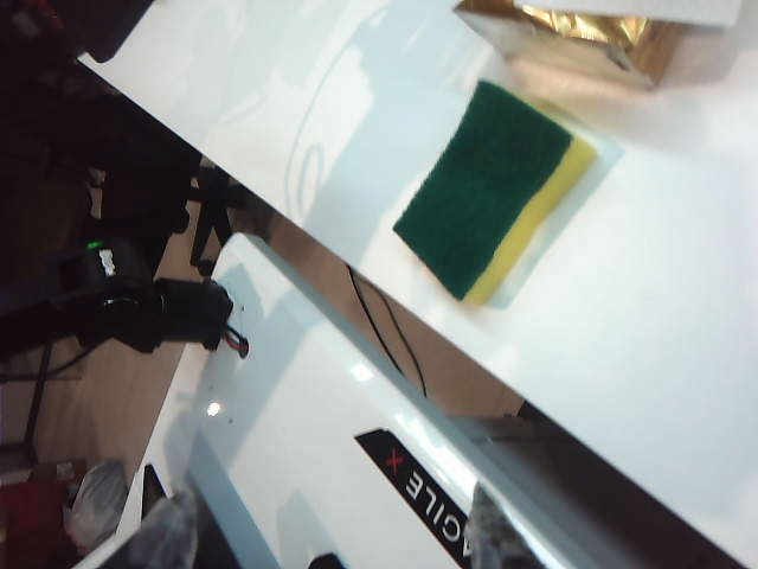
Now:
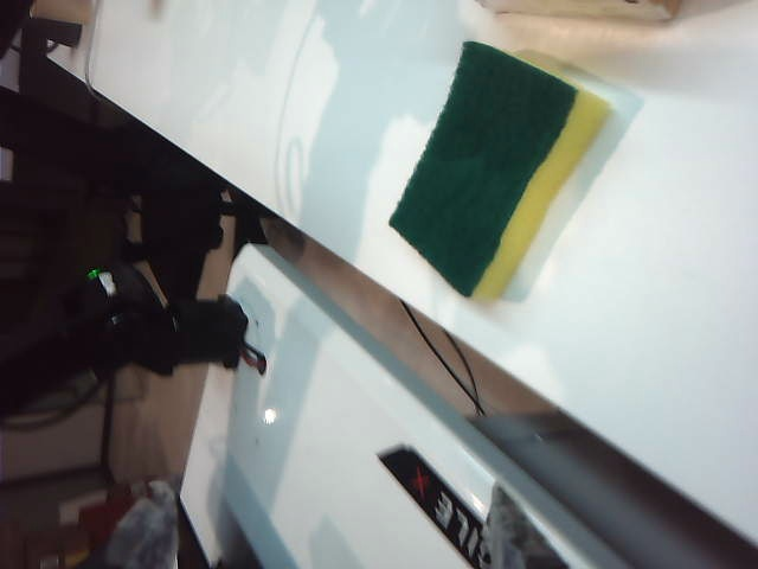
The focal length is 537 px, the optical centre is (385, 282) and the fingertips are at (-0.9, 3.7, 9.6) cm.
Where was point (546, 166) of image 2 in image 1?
[539, 195]
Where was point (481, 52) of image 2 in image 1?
[492, 91]
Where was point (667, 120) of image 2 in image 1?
[644, 169]
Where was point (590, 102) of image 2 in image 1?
[581, 146]
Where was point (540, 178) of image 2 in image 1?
[533, 205]
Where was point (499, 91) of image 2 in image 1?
[505, 127]
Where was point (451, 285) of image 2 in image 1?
[446, 289]
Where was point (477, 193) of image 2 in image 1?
[477, 212]
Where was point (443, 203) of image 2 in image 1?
[446, 217]
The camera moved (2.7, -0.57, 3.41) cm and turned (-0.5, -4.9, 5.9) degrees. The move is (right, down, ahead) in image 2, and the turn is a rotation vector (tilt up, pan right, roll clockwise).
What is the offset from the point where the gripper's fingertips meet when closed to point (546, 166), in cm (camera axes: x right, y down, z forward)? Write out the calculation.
Same point in image 1: (539, 195)
Lens distortion: small
Without the rotation = (539, 195) rotated by (0.5, 4.9, -5.9) degrees = (580, 169)
Parallax in x = 580 − 546 = 34 px
Pixels from centre = 580 − 385 = 195 px
Depth = (focal length × move right − pixels from centre × move ahead) / parallax = (537 × 2.7 − 195 × 3.41) / 34 = (1449.9 − 664.95) / 34 = 784.95 / 34 = 23.1 cm
Right of the camera = (x − centre x) × depth / focal length = (546 − 385) × 23.1 / 537 = 6.9 cm
Down from the camera = (y − centre y) × depth / focal length = (166 − 282) × 23.1 / 537 = -5.0 cm
From the fingertips = (right, down, depth) − fingertips = (6.9, -5.0, 23.1) − (-0.9, 3.7, 9.6) = (7.8, -8.7, 13.5) cm
If I closed now, would that point be between the fingertips? no
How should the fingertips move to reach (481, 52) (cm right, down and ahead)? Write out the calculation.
Same point in image 1: (492, 91)
Lens distortion: small
Without the rotation = (492, 91) rotated by (0.5, 4.9, -5.9) degrees = (520, 69)
Parallax in x = 520 − 481 = 39 px
Pixels from centre = 520 − 385 = 135 px
Depth = (focal length × move right − pixels from centre × move ahead) / parallax = (537 × 2.7 − 135 × 3.41) / 39 = (1449.9 − 460.35) / 39 = 989.55 / 39 = 25.4 cm
Right of the camera = (x − centre x) × depth / focal length = (481 − 385) × 25.4 / 537 = 4.5 cm
Down from the camera = (y − centre y) × depth / focal length = (52 − 282) × 25.4 / 537 = -10.9 cm
From the fingertips = (right, down, depth) − fingertips = (4.5, -10.9, 25.4) − (-0.9, 3.7, 9.6) = (5.4, -14.6, 15.8) cm
If I closed now, would that point be between the fingertips? no
